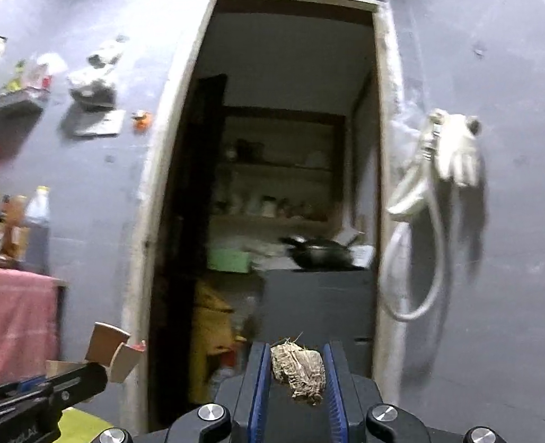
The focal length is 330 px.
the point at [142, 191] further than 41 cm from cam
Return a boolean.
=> True
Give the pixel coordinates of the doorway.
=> [290, 167]
